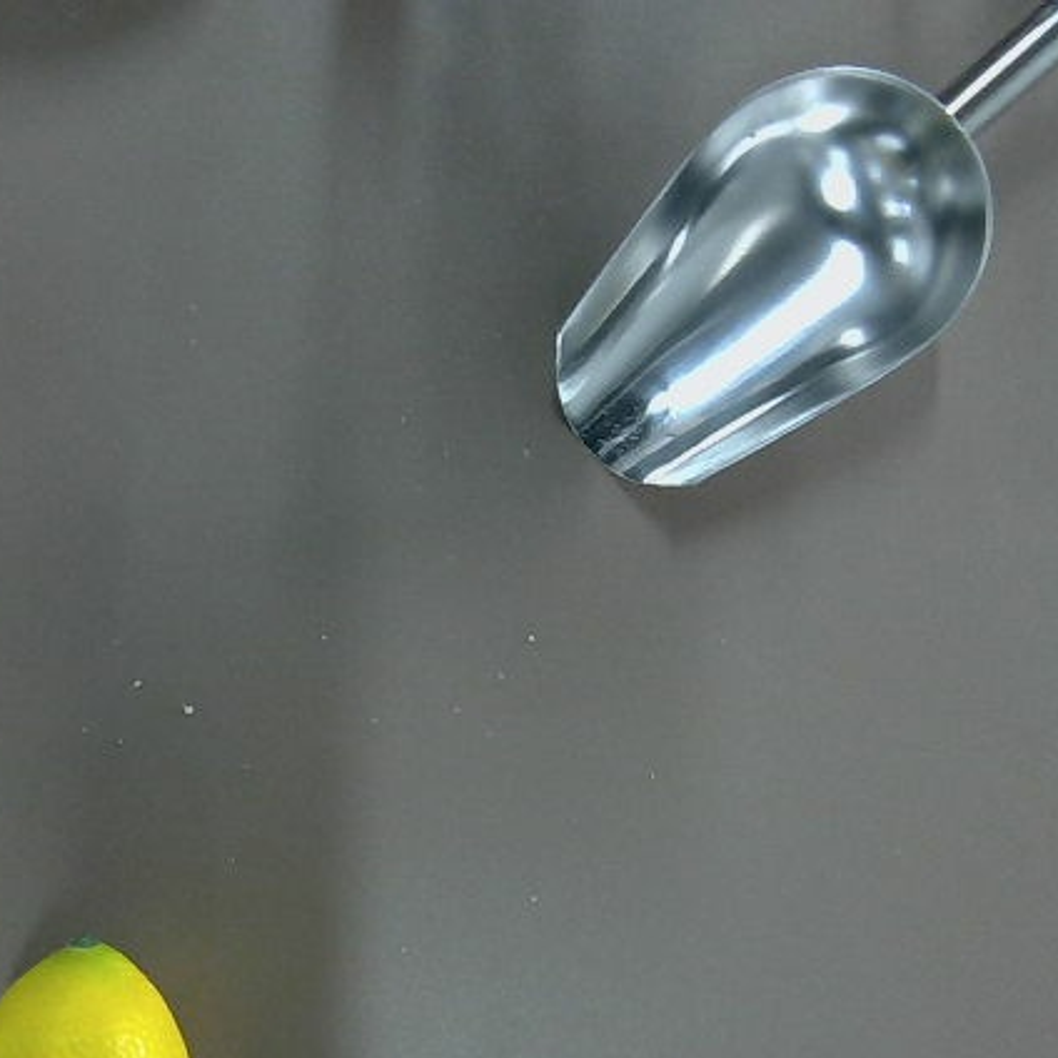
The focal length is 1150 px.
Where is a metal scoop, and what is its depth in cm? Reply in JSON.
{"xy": [782, 275], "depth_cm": 38.0}
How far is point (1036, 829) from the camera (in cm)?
38.7
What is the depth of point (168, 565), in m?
0.392
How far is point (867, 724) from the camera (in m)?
0.389
